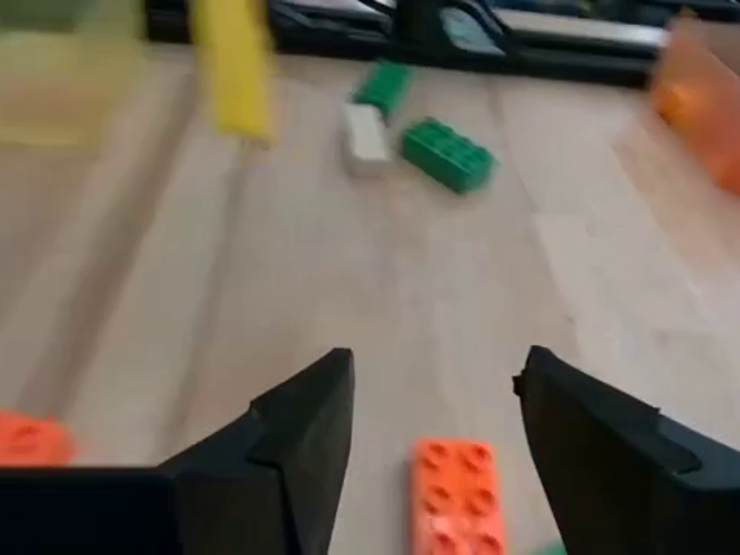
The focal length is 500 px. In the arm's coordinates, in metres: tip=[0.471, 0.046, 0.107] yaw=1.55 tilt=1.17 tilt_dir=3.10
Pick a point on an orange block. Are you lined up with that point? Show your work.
Orange block: pixel (458, 494)
Where the gripper would land if it went straight down: (407, 524)
Error right in the image ~ 0.019 m
Error up in the image ~ 0.011 m
Image right, in the arm's axes = (cos(yaw), sin(yaw)) = (cos(1.55), sin(1.55)) = (0.021, 1.000)
Image up, in the arm's axes = (-sin(yaw), cos(yaw)) = (-1.000, 0.021)
Move = error right * image right + error up * image up = 0.019 * (0.021, 1.000) + 0.011 * (-1.000, 0.021) = (-0.011, 0.019) m
Goal = tip + move = (0.471, 0.046) + (-0.011, 0.019) = (0.460, 0.065) m
Length of the move = sqrt((-0.011)**2 + 0.019**2) = 0.022 m
Lined up (within 0.02 m)? 0.022 >= 0.02, so no
